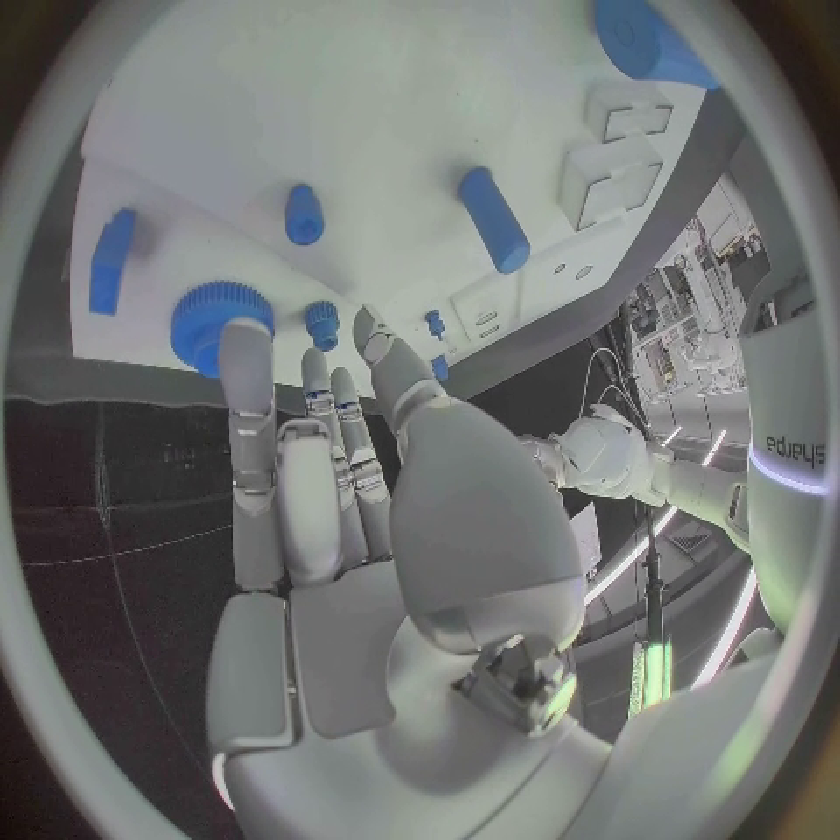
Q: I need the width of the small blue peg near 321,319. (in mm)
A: Around 21 millimeters
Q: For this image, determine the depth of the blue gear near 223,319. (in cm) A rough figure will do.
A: Around 9 centimeters
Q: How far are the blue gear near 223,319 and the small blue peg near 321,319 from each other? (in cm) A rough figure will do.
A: Around 6 centimeters
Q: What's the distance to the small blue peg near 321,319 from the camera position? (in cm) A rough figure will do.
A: Around 13 centimeters
